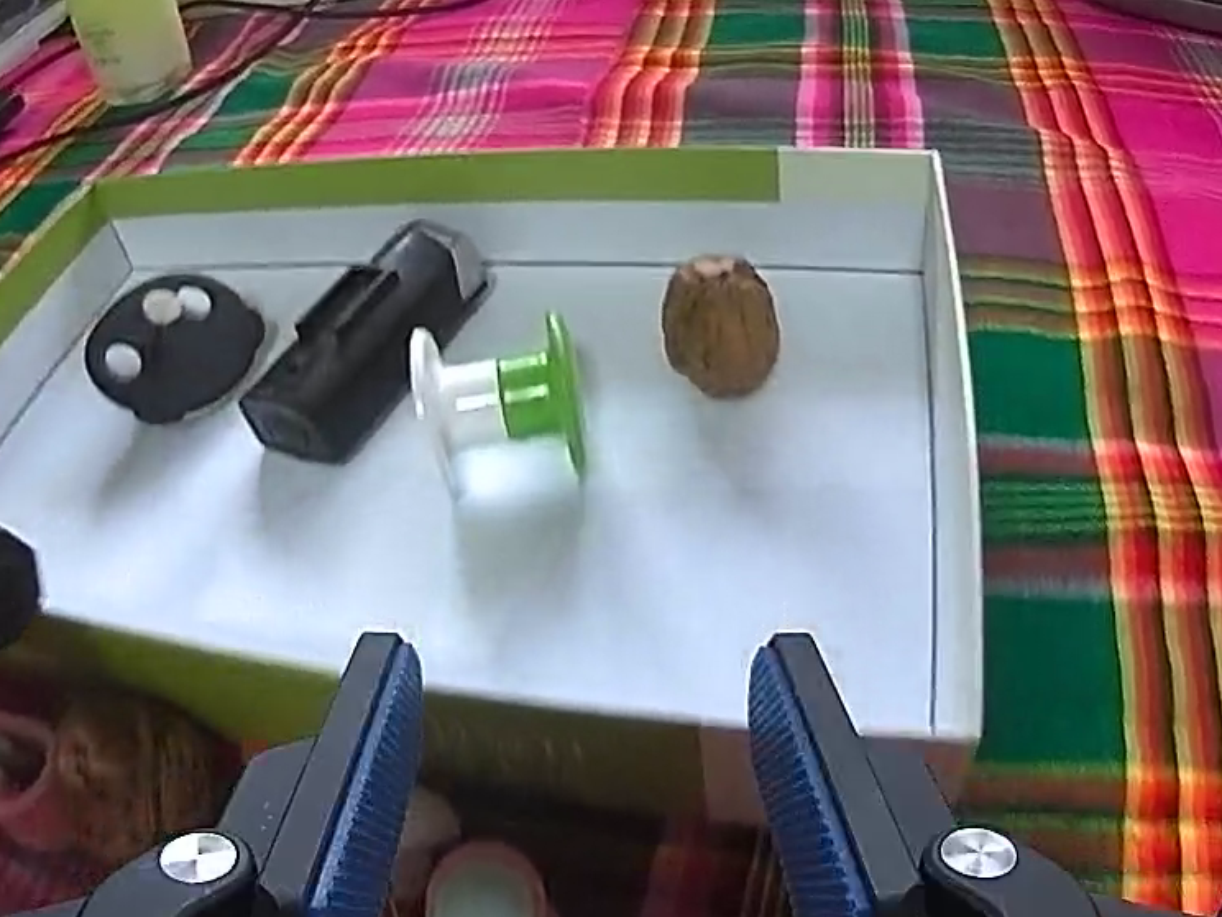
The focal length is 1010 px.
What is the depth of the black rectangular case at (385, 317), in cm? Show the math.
Real span ≈ 6.8 cm
Endpoints: (274, 452), (455, 233)
Span in pixels = sqrt((455 - 274)^2 + (452 - 233)^2) = 284 px
Depth = focal length * real span / span in pixels = 1010 * 6.8 / 284 = 24.2 cm
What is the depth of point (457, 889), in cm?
13.0
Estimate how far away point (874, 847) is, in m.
0.08
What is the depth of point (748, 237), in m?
0.24
